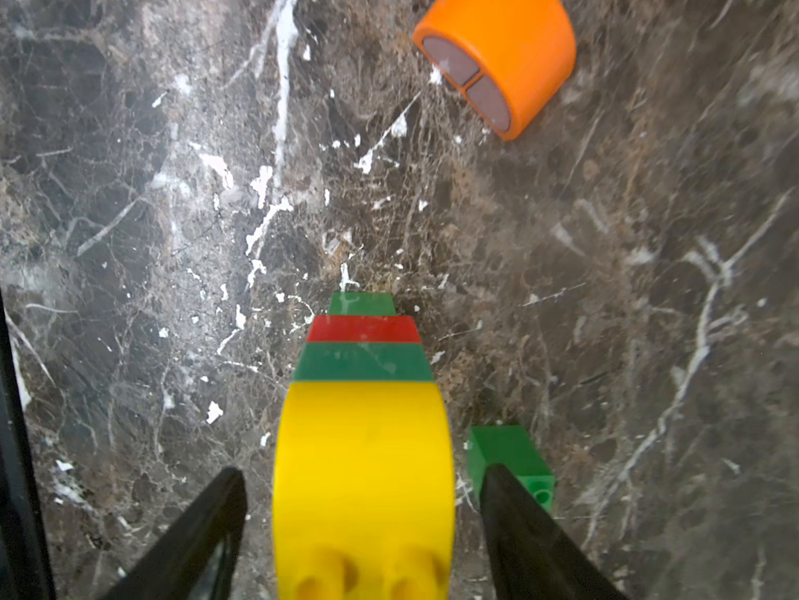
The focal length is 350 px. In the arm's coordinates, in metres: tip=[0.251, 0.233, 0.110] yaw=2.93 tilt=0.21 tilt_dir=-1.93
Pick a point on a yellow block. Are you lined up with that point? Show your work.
Yellow block: pixel (363, 516)
Going straight down, the gripper lands at: (360, 331)
Offset right in the image ≈ -0.001 m
Offset up in the image ≈ 0.021 m, ignoring height (the point only appears below the landing spot because of the viewpoint)
Image right, in the arm's axes = (cos(yaw), sin(yaw)) = (cos(2.93), sin(2.93)) = (-0.978, 0.210)
Image up, in the arm's axes = (-sin(yaw), cos(yaw)) = (-0.210, -0.978)
Move = offset right × image right + offset up × image up = -0.001 × (-0.978, 0.210) + 0.021 × (-0.210, -0.978) = (-0.003, -0.021) m
Target = tip + move = (0.251, 0.233) + (-0.003, -0.021) = (0.248, 0.212) m
Length of the move = √((-0.003)² + (-0.021)²) = 0.021 m
Lined up (within 0.02 m)? 0.021 ≥ 0.02, so no
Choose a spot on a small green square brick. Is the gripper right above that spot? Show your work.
Small green square brick: pixel (498, 444)
Going straight down, the gripper lands at: (360, 331)
Offset right in the image ≈ 0.077 m
Offset up in the image ≈ -0.056 m
Image right, in the arm's axes = (cos(yaw), sin(yaw)) = (cos(2.93), sin(2.93)) = (-0.978, 0.210)
Image up, in the arm's axes = (-sin(yaw), cos(yaw)) = (-0.210, -0.978)
Move = offset right × image right + offset up × image up = 0.077 × (-0.978, 0.210) + (-0.056) × (-0.210, -0.978) = (-0.064, 0.071) m
Target = tip + move = (0.251, 0.233) + (-0.064, 0.071) = (0.187, 0.304) m
Length of the move = √((-0.064)² + 0.071²) = 0.096 m
Lined up (within 0.02 m)? 0.096 ≥ 0.02, so no
